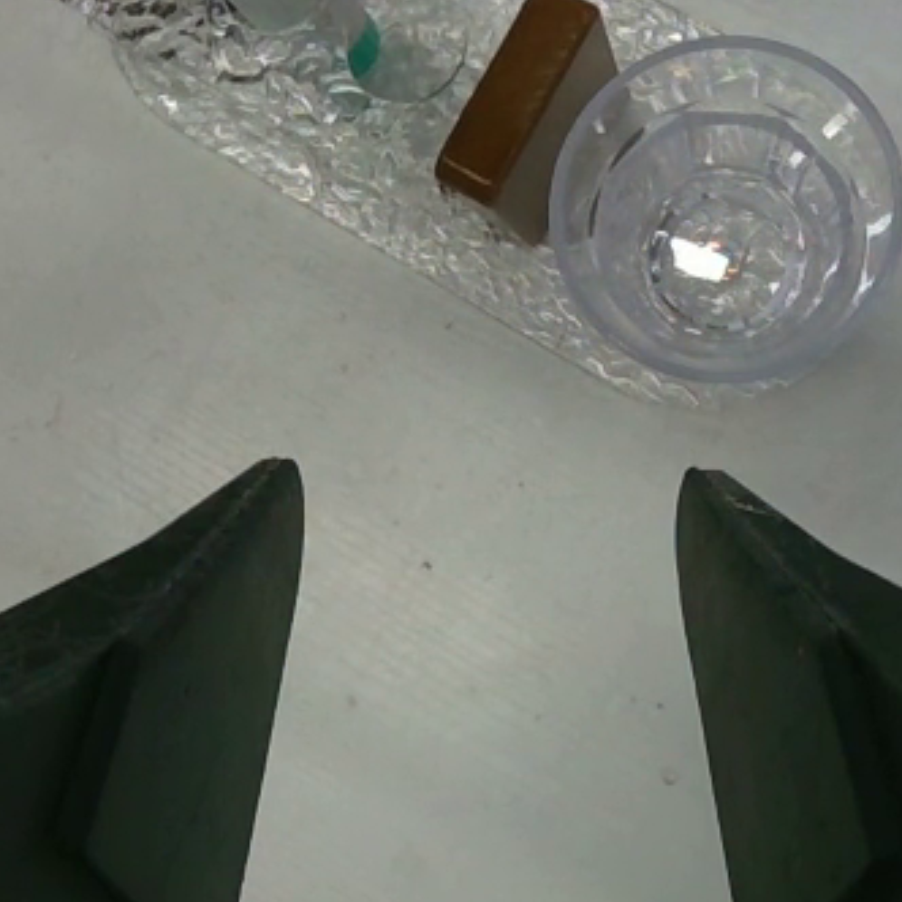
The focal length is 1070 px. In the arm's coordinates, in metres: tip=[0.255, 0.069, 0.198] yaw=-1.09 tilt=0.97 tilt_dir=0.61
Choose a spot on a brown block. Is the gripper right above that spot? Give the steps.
Brown block: at (550, 63)
Spot straight below the gripper: (610, 467)
Gap right in the image ≈ -0.008 m
Gap up in the image ≈ 0.104 m
Image right, in the arm's axes = (cos(yaw), sin(yaw)) = (cos(-1.09), sin(-1.09)) = (0.462, -0.887)
Image up, in the arm's axes = (-sin(yaw), cos(yaw)) = (0.887, 0.462)
Move = gap right × image right + gap up × image up = -0.008 × (0.462, -0.887) + 0.104 × (0.887, 0.462) = (0.089, 0.055) m
Target = tip + move = (0.255, 0.069) + (0.089, 0.055) = (0.344, 0.124) m
Distance to move = √(0.089² + 0.055²) = 0.105 m
Lined up (within 0.02 m)? 0.105 ≥ 0.02, so no
